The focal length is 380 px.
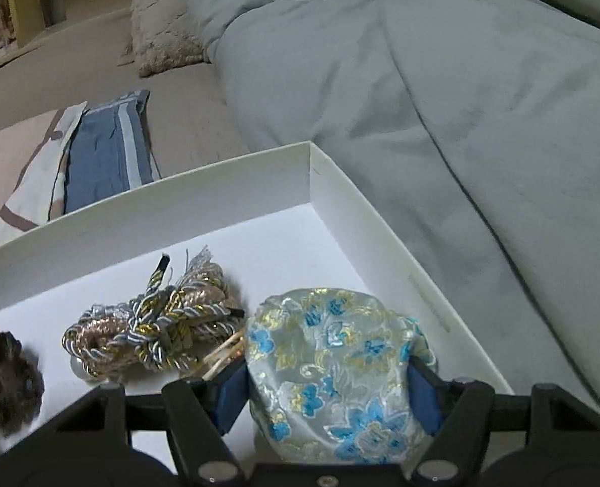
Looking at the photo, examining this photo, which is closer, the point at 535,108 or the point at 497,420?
the point at 497,420

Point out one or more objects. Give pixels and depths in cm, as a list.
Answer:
- brocade pouch (333, 375): 12.1 cm

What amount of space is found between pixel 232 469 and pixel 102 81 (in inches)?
25.58

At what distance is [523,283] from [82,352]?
0.669 feet

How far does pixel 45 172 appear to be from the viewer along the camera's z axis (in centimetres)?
29.9

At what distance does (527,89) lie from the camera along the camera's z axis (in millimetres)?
148

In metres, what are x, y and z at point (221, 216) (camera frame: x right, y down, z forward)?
(-0.052, -0.018, 0.246)

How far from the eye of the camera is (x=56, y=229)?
20.0cm

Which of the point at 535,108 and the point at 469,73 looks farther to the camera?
the point at 469,73

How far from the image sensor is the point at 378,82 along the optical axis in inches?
8.56

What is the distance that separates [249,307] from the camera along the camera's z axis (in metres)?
0.207

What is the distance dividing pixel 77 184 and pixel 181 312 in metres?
0.214

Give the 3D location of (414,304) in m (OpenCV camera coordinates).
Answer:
(0.054, 0.028, 0.170)

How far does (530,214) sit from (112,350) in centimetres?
19.3

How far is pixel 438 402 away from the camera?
94mm

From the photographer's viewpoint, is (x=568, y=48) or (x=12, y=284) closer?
(x=568, y=48)

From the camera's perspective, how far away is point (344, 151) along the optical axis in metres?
0.216

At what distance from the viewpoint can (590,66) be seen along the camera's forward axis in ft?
0.450
